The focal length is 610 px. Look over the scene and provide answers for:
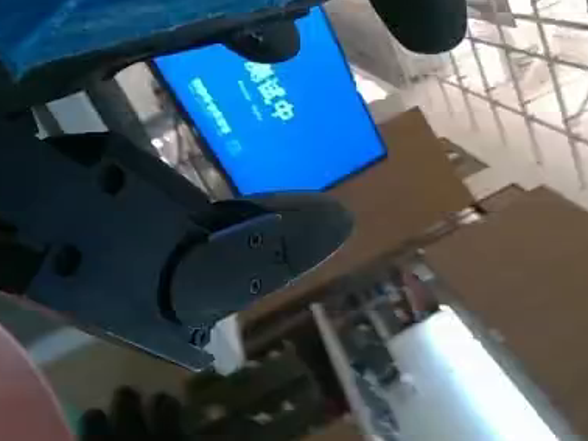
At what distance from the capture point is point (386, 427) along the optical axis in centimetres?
280.4

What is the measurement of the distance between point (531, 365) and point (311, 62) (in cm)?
205.2

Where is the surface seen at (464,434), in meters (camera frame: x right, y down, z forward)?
(0.735, 0.916, 2.648)

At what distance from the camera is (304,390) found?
313.9 cm

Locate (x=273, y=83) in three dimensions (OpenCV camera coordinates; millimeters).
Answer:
(-33, -224, 984)

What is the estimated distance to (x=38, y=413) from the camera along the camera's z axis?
375 mm

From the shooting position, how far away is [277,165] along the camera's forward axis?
1.06m

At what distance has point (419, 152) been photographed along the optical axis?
3641mm

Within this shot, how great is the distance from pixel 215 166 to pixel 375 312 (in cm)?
256.8

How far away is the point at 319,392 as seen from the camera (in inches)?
121.54

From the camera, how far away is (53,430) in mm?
377

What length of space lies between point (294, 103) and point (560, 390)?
6.412 feet

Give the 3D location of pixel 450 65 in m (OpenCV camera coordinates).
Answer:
(1.322, -1.308, 4.980)

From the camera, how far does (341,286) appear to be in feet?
11.95

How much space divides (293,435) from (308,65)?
2.28 meters

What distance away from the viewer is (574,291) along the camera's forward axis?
2795 millimetres

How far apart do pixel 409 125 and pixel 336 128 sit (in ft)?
8.89
